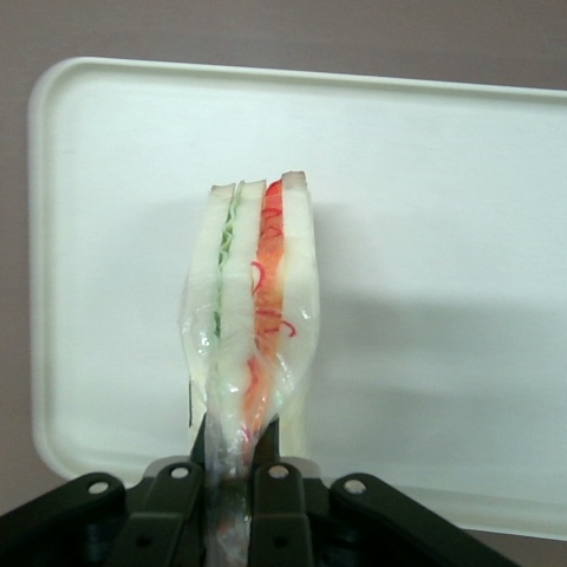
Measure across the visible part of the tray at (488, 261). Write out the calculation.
True size ≈ 24.7 cm
Opposite edges: (325, 475), (353, 75)
Size in pixels = √((353 - 325)² + (475 - 75)²) = 401 px
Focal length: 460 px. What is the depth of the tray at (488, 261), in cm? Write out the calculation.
Depth = focal length × true size / size in pixels = 460 × 24.7 / 401 = 28.3 cm
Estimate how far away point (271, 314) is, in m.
0.152
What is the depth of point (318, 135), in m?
0.266
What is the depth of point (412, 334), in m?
0.282
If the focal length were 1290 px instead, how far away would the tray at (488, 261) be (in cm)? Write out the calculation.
Depth = focal length × true size / size in pixels = 1290 × 24.7 / 401 = 79.5 cm
